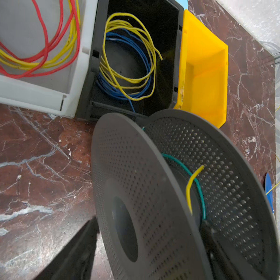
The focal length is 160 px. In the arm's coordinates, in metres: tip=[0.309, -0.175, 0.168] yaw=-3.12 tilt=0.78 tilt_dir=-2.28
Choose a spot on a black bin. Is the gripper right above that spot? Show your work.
Black bin: at (167, 36)
Going straight down, the gripper lands at: (147, 230)
Gap right in the picture ≈ 0.101 m
Gap up in the picture ≈ 0.213 m
Picture right, in the arm's axes = (cos(yaw), sin(yaw)) = (cos(-3.12), sin(-3.12)) = (-1.000, -0.022)
Picture up, in the arm's axes = (-sin(yaw), cos(yaw)) = (0.022, -1.000)
Move = gap right × picture right + gap up × picture up = 0.101 × (-1.000, -0.022) + 0.213 × (0.022, -1.000) = (-0.096, -0.215) m
New position = tip + move = (0.309, -0.175) + (-0.096, -0.215) = (0.213, -0.390) m
Length of the move = √((-0.096)² + (-0.215)²) = 0.235 m
Lined up (within 0.02 m)? 0.235 ≥ 0.02, so no
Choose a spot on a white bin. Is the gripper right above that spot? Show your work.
White bin: at (80, 72)
Going straight down, the gripper lands at: (147, 230)
Gap right in the picture ≈ -0.024 m
Gap up in the picture ≈ 0.120 m
Picture right, in the arm's axes = (cos(yaw), sin(yaw)) = (cos(-3.12), sin(-3.12)) = (-1.000, -0.022)
Picture up, in the arm's axes = (-sin(yaw), cos(yaw)) = (0.022, -1.000)
Move = gap right × picture right + gap up × picture up = -0.024 × (-1.000, -0.022) + 0.120 × (0.022, -1.000) = (0.027, -0.119) m
New position = tip + move = (0.309, -0.175) + (0.027, -0.119) = (0.336, -0.294) m
Length of the move = √(0.027² + (-0.119)²) = 0.122 m
Lined up (within 0.02 m)? 0.122 ≥ 0.02, so no
